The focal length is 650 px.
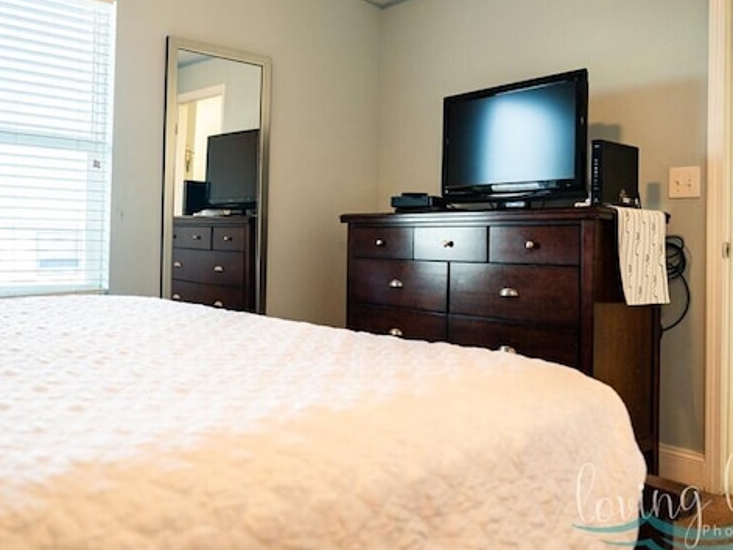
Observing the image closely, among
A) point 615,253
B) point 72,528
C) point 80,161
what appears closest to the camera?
point 72,528

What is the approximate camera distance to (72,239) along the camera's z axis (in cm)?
273

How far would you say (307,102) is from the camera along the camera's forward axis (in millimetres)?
3508

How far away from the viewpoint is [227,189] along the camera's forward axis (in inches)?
124

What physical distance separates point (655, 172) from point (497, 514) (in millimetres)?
2232

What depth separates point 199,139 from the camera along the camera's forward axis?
10.0 ft

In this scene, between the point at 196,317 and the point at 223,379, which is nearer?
the point at 223,379

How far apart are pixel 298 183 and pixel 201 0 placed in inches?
39.5

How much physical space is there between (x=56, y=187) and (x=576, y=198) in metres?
2.13

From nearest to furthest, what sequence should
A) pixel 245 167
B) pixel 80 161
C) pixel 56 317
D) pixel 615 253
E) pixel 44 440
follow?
pixel 44 440 < pixel 56 317 < pixel 615 253 < pixel 80 161 < pixel 245 167

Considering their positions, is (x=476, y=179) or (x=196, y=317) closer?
(x=196, y=317)

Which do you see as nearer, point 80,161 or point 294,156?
point 80,161

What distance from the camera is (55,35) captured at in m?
2.65

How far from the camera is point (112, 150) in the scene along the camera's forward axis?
2.81 meters

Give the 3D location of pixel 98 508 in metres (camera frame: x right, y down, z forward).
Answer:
(-0.22, 0.19, 0.52)

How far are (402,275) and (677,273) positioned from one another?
1096 mm

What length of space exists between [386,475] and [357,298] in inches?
93.8

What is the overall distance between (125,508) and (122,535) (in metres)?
0.02

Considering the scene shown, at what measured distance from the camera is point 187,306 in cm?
178

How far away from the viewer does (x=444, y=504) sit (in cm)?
71

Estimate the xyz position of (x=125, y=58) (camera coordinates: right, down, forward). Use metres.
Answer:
(-1.06, -0.95, 2.82)

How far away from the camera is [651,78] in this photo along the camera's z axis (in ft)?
8.71

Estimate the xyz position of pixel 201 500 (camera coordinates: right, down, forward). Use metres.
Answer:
(-0.14, 0.19, 0.56)
